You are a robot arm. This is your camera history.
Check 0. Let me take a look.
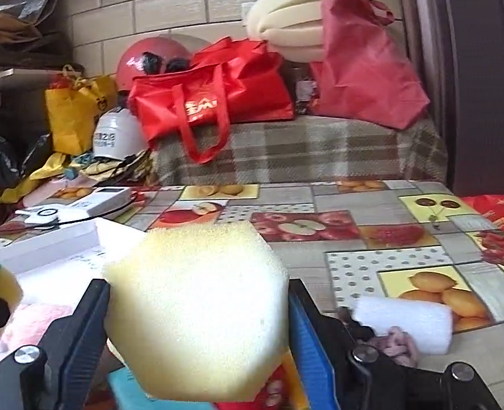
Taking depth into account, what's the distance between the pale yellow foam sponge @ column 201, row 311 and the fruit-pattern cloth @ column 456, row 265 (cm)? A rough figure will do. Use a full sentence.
The direct distance between the pale yellow foam sponge @ column 201, row 311 and the fruit-pattern cloth @ column 456, row 265 works out to 34 cm.
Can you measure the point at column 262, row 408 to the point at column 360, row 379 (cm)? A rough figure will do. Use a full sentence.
The segment joining the point at column 262, row 408 and the point at column 360, row 379 has a length of 12 cm.
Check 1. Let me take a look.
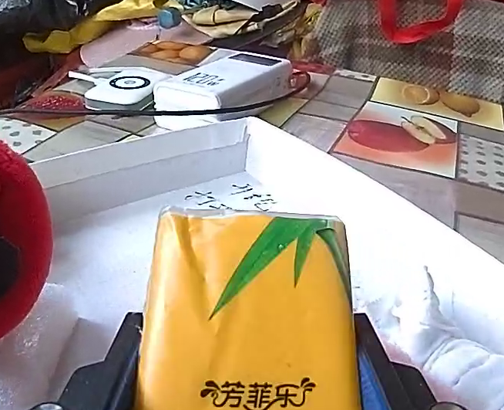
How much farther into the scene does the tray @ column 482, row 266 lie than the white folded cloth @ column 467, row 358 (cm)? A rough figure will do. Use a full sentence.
With the white folded cloth @ column 467, row 358 set to zero depth, the tray @ column 482, row 266 sits at 4 cm.
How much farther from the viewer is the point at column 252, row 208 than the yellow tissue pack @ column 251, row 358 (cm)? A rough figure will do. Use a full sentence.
The distance from the camera to the point at column 252, row 208 exceeds that to the yellow tissue pack @ column 251, row 358 by 18 cm.
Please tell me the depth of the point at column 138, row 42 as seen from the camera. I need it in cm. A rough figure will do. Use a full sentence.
The point at column 138, row 42 lies at roughly 78 cm from the camera.
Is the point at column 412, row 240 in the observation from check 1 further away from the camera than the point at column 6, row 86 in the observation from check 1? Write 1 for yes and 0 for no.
0
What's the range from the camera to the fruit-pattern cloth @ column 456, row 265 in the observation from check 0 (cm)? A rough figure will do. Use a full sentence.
The range from the camera to the fruit-pattern cloth @ column 456, row 265 in the observation from check 0 is 34 cm.
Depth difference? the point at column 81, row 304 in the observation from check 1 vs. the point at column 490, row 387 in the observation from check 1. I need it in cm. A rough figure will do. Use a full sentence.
The camera's distance to the point at column 81, row 304 in the observation from check 1 is greater than its distance to the point at column 490, row 387 in the observation from check 1 by 6 cm.
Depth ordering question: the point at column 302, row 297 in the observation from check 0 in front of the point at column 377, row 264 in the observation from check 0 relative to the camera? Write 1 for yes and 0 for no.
1
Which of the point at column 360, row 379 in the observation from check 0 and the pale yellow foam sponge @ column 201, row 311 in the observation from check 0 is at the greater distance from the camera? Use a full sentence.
Between the point at column 360, row 379 in the observation from check 0 and the pale yellow foam sponge @ column 201, row 311 in the observation from check 0, the greater distance from the camera belongs to the pale yellow foam sponge @ column 201, row 311 in the observation from check 0.
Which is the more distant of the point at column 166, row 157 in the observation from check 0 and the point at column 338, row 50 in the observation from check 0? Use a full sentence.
Ranking the point at column 166, row 157 in the observation from check 0 and the point at column 338, row 50 in the observation from check 0 by depth, the farther comes out as the point at column 166, row 157 in the observation from check 0.
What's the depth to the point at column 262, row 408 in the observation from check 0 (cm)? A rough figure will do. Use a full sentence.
The distance between the lens and the point at column 262, row 408 in the observation from check 0 is 17 cm.
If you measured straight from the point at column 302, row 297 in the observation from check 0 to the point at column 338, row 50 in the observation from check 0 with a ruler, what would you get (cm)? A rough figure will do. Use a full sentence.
The distance of the point at column 302, row 297 in the observation from check 0 from the point at column 338, row 50 in the observation from check 0 is about 71 cm.
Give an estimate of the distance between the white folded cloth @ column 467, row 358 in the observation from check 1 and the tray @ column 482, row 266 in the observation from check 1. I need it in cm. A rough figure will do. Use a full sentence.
A straight line from the white folded cloth @ column 467, row 358 in the observation from check 1 to the tray @ column 482, row 266 in the observation from check 1 would be 5 cm long.
